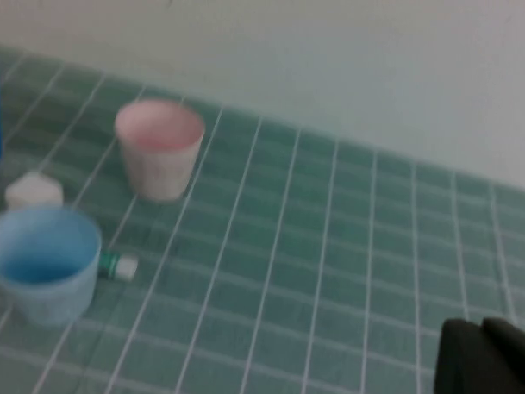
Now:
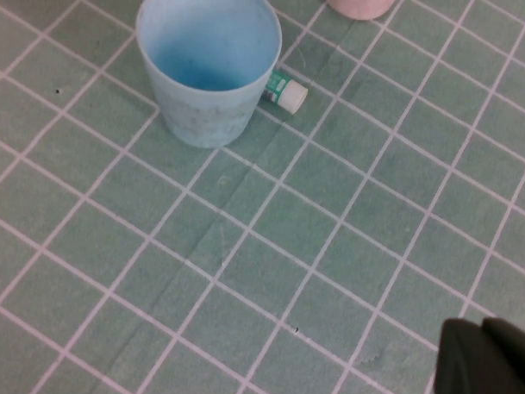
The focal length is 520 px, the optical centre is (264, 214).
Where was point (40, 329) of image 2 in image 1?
out of view
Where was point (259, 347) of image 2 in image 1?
out of view
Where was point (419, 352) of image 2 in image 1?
out of view
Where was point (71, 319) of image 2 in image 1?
out of view
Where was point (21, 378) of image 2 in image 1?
out of view
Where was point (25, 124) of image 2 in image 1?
out of view
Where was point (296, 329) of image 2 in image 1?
out of view
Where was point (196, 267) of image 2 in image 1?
out of view
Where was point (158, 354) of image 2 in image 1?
out of view
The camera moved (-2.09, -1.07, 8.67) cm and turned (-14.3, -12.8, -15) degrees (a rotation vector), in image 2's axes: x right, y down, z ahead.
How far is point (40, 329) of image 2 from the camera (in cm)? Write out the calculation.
Same point in image 1: out of view, so can't triangulate
Estimated depth ≈ 31.4 cm
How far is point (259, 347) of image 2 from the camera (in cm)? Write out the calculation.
Same point in image 1: out of view, so can't triangulate
Estimated depth ≈ 32.9 cm
